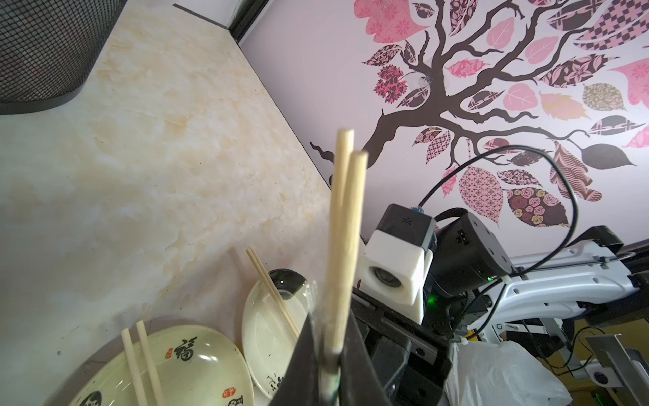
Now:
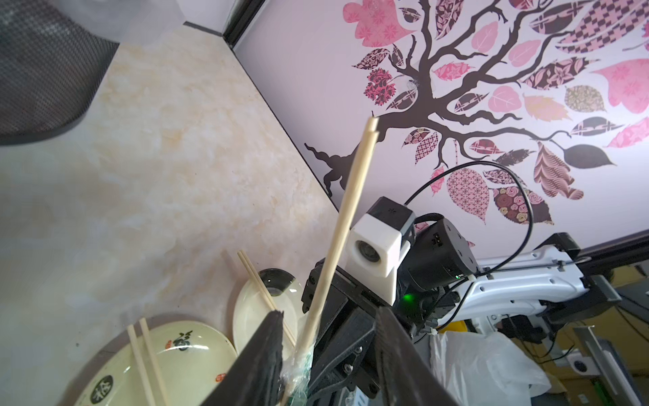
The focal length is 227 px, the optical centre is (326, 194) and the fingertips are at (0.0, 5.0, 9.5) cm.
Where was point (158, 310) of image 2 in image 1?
[158, 312]
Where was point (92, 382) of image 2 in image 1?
[76, 399]
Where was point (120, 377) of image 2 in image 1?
[111, 393]
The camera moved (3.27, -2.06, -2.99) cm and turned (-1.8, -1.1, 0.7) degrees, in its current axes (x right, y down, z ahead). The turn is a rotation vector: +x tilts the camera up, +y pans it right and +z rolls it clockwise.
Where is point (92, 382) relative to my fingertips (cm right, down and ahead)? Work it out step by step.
Match in image 1: (76, 399)
Lens distortion: small
Corrected for the turn = (76, 399) rotated by (1.8, 1.1, -0.7) degrees = (94, 385)
Parallax in y = 385 - 382 = 3 px, too small to triangulate
Estimated depth: about 19.0 cm
Right of the camera: about -19.7 cm
Down from the camera: about 14.7 cm
From the fingertips = (right, down, depth) - fingertips = (-19.7, 14.7, 19.0) - (0.0, 5.0, 9.5) = (-19.7, 9.7, 9.5) cm
If I closed now, would that point be between the fingertips? no
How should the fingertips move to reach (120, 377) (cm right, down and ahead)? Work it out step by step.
Match in image 1: (111, 393)
Lens distortion: small
Corrected for the turn = (111, 393) rotated by (1.8, 1.1, -0.7) degrees = (127, 380)
Parallax in x = 127 - 120 = 7 px, too small to triangulate
Estimated depth: about 21.2 cm
Right of the camera: about -19.3 cm
Down from the camera: about 16.0 cm
From the fingertips = (right, down, depth) - fingertips = (-19.3, 16.0, 21.2) - (0.0, 5.0, 9.5) = (-19.3, 11.0, 11.7) cm
If I closed now, would that point be between the fingertips? no
